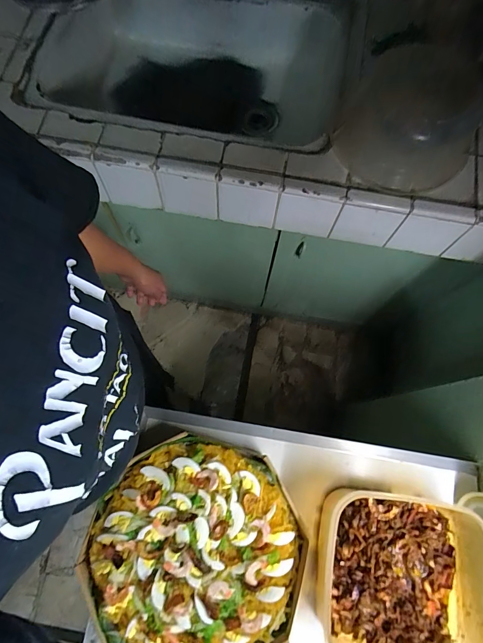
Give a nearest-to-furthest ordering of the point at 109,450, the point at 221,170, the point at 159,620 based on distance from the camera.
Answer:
the point at 109,450
the point at 159,620
the point at 221,170

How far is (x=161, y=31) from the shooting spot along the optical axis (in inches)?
34.36

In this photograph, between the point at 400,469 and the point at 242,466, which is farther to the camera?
the point at 400,469

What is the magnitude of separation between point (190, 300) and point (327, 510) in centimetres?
99.3

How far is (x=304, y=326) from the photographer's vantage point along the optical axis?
4.440 ft

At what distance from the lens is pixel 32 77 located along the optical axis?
702 mm

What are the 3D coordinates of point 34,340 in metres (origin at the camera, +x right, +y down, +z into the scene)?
(-0.136, 0.013, 0.225)

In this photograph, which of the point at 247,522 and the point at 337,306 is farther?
the point at 337,306

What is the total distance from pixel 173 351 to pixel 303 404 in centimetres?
54.6

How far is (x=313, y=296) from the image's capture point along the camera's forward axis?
117.2cm

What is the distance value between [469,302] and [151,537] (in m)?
0.873

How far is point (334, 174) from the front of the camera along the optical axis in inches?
24.91

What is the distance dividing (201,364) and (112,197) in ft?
2.452

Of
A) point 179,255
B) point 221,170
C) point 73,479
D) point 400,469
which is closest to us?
point 73,479

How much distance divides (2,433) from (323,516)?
1.550 ft

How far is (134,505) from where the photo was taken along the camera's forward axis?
0.489 metres

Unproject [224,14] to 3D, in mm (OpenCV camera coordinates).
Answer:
(-43, -719, 863)

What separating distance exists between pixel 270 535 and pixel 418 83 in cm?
74.6

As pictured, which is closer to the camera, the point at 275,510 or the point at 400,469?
the point at 275,510

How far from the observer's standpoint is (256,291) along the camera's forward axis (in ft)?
3.656

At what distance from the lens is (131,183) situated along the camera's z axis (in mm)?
674

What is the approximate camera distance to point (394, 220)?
0.629 meters

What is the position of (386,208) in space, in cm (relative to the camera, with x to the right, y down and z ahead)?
(24.4, -19.0, 61.2)
